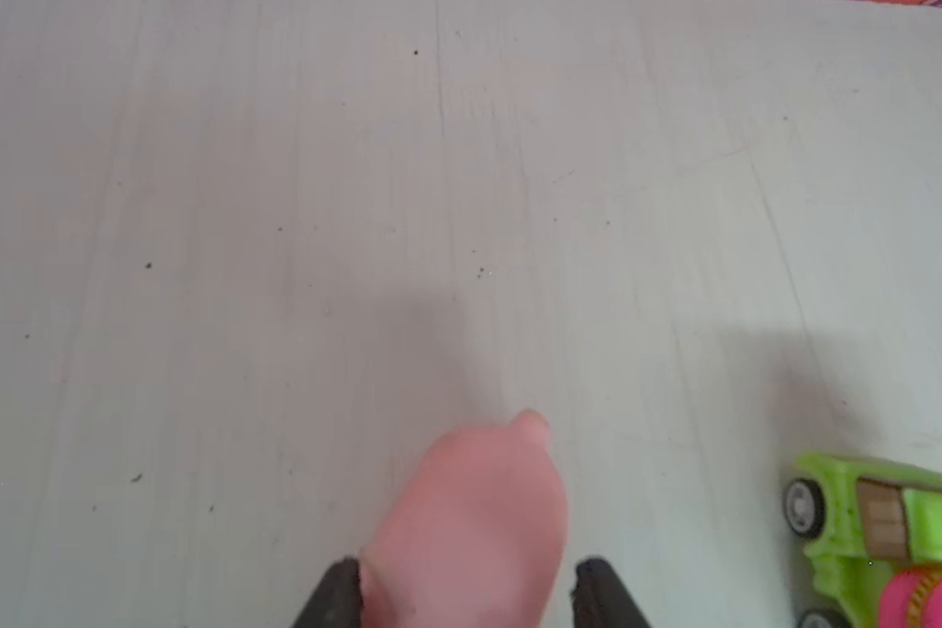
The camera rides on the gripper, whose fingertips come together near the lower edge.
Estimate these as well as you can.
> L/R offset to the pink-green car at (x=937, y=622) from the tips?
Right: 7.5cm.
